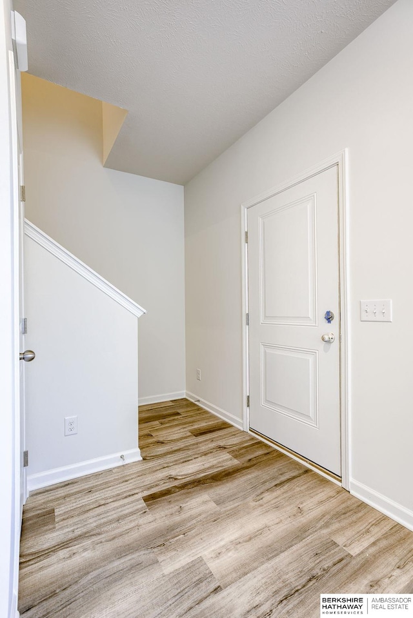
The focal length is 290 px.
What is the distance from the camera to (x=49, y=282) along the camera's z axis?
1.83 meters

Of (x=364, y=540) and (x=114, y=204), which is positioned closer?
(x=364, y=540)

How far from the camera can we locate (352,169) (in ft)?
5.48

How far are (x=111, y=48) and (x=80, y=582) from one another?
2.64 meters

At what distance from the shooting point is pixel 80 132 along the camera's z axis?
9.77 ft

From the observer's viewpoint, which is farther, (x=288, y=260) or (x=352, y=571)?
(x=288, y=260)

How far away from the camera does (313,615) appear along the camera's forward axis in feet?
3.36

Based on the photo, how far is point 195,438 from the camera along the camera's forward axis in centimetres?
242

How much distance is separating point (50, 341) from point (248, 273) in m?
1.60

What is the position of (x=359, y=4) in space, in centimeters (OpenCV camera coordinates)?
(75, -149, 144)

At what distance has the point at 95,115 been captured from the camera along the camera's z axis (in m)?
3.03

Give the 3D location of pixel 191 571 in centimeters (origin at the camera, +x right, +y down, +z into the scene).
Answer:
(-6, 107, 120)

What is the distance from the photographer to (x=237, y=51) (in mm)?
1713

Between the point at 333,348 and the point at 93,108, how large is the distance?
326 cm

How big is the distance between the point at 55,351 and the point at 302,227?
1.81m

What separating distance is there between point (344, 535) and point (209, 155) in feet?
9.93

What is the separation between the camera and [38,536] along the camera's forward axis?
1398mm

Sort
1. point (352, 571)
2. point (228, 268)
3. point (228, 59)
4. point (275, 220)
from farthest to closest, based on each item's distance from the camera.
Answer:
point (228, 268)
point (275, 220)
point (228, 59)
point (352, 571)

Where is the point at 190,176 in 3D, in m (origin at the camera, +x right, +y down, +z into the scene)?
(-0.18, -1.50, 3.32)

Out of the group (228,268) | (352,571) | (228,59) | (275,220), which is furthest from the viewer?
(228,268)

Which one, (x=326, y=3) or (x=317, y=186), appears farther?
(x=317, y=186)

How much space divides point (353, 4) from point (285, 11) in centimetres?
33

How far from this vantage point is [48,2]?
1.44 m
